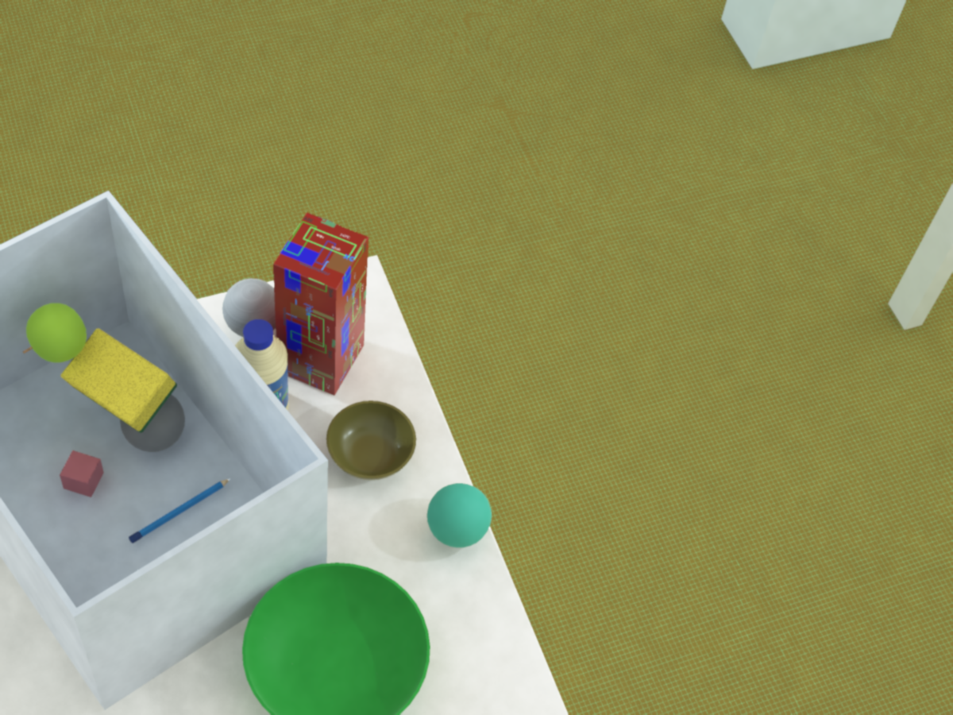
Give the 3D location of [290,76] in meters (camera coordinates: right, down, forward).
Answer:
(-0.384, -0.579, 3.161)

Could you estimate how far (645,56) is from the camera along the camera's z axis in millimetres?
3281

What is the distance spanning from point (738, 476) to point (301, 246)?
4.541ft

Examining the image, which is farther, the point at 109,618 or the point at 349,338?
the point at 349,338

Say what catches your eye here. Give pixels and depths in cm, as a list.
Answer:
- bowl (336, 643): 152.5 cm

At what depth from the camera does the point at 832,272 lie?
118.12 inches

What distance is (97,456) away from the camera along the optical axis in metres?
1.62

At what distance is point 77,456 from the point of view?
1.58 m

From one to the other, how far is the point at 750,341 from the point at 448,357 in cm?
57.5

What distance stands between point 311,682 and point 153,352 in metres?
0.42

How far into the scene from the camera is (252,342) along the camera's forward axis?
1.54 metres

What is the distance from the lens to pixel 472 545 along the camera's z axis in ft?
5.26

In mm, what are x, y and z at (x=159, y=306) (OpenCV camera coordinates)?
(-327, -53, 1579)

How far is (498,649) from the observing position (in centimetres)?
154.1

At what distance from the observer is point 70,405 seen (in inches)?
64.93

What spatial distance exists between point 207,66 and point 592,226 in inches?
34.04

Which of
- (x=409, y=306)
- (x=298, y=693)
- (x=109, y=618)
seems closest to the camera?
(x=109, y=618)

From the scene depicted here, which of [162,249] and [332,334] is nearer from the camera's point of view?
[332,334]
